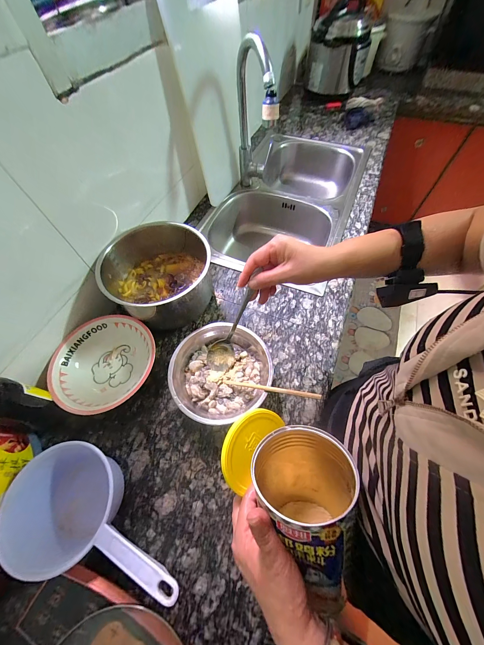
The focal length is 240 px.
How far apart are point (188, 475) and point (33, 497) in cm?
22.0

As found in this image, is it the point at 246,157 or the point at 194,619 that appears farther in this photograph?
the point at 246,157

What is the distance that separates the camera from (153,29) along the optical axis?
451mm

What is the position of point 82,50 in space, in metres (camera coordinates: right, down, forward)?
(-0.248, -0.425, 0.370)

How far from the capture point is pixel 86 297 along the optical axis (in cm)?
51.0

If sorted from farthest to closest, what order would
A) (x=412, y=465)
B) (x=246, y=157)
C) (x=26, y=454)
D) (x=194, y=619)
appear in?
(x=246, y=157), (x=26, y=454), (x=194, y=619), (x=412, y=465)

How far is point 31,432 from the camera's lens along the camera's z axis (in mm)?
434

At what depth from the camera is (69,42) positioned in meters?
0.347

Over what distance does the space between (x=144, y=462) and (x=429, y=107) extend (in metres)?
1.660

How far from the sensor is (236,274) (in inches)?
25.13

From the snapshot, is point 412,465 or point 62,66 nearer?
point 412,465

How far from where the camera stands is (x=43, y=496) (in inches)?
13.77

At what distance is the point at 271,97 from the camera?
0.506m

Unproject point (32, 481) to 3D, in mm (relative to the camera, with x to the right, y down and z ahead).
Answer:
(-307, 233, 349)

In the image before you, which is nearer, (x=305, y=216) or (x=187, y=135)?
(x=187, y=135)

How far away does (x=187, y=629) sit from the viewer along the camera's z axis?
12.94 inches

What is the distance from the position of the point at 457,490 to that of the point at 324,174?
3.601 feet

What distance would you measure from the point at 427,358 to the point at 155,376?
47.5 cm

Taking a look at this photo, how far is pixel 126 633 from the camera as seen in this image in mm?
289

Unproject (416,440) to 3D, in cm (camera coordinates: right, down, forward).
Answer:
(12.1, 8.1, 16.4)

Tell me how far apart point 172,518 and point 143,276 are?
1.611ft

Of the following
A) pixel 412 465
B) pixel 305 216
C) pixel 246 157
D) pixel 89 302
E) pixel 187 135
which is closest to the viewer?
pixel 412 465

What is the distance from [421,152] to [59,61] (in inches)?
61.59
